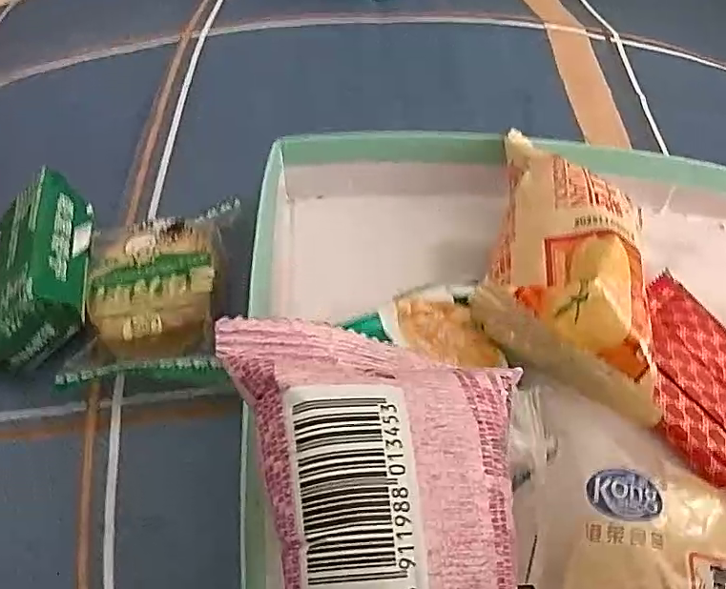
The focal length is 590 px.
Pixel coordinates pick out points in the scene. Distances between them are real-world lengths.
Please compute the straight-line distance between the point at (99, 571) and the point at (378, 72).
approx. 24.8 cm

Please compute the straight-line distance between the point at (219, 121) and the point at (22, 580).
approx. 20.6 cm

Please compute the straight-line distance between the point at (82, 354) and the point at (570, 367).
approx. 15.1 cm

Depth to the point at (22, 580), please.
approx. 14.9 cm

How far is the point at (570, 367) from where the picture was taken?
approx. 15.4 cm

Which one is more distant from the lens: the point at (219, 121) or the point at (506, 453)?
the point at (219, 121)

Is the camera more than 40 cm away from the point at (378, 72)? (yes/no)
no

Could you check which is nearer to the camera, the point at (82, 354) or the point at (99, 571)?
the point at (99, 571)

